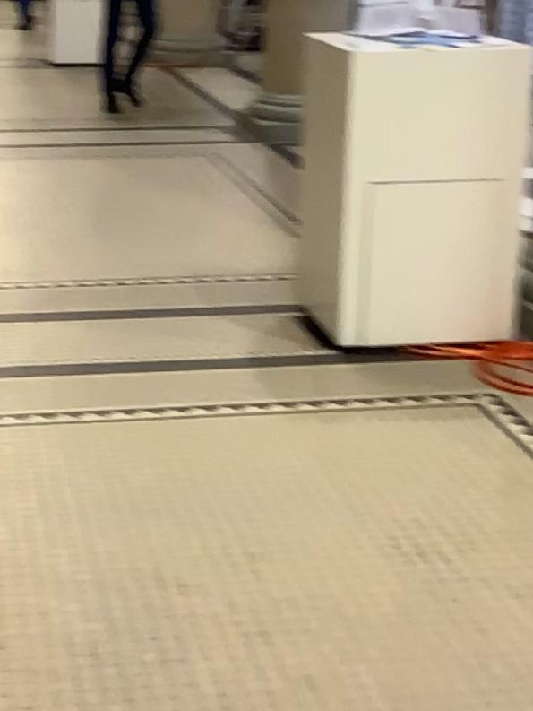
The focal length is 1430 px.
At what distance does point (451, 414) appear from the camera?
4.22 m

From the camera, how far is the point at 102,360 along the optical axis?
15.0 feet

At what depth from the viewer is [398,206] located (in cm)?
465

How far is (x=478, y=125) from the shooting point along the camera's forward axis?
465cm

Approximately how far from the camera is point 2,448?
3.85 meters

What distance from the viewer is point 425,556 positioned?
3.33m

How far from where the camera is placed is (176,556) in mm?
3279

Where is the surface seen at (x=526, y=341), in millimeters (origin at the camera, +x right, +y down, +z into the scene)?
(863, -51, 4877)

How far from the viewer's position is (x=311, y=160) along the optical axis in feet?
16.0

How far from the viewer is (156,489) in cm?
364
